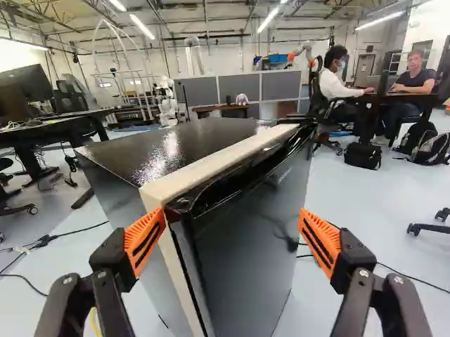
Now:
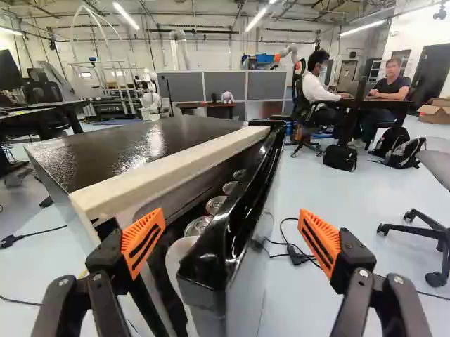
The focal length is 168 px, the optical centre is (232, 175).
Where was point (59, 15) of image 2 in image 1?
[80, 29]
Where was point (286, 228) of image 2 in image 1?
hidden
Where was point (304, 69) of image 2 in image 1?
[321, 66]
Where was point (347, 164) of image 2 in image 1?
[371, 162]
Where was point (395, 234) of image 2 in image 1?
[427, 234]
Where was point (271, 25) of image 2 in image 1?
[282, 25]
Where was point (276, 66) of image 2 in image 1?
[290, 65]
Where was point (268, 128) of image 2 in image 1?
[297, 126]
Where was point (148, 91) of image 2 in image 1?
[166, 97]
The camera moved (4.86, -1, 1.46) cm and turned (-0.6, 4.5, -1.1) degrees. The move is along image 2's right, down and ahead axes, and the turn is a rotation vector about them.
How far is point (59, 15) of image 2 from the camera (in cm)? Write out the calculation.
Same point in image 1: (80, 29)
Lens distortion: too large to triangulate
Depth ≈ 444.8 cm
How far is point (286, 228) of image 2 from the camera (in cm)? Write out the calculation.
Same point in image 1: hidden, so can't triangulate
Depth ≈ 118.1 cm
